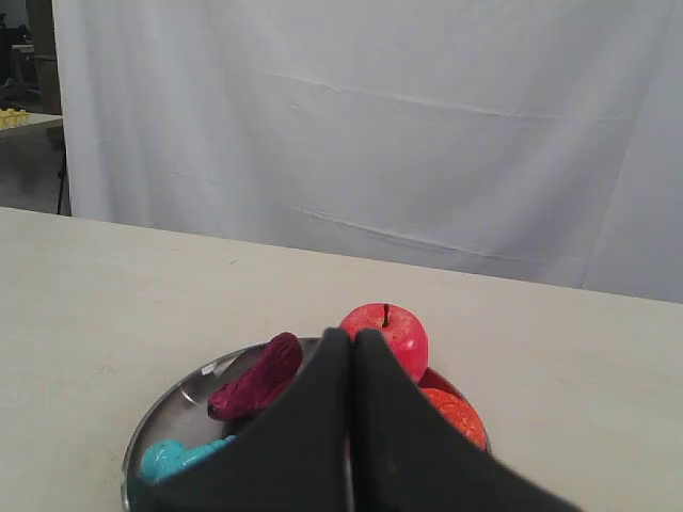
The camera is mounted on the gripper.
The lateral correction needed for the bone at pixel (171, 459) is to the left.
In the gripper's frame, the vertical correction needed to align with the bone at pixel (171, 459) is 19.2cm down.
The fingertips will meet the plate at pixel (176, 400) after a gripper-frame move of 13.3cm left, 20.7cm down and 26.2cm forward.
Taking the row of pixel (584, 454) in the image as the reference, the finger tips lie above it.
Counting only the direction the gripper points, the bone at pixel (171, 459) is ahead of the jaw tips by 18.1cm.
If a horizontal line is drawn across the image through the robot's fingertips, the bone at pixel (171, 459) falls below it.
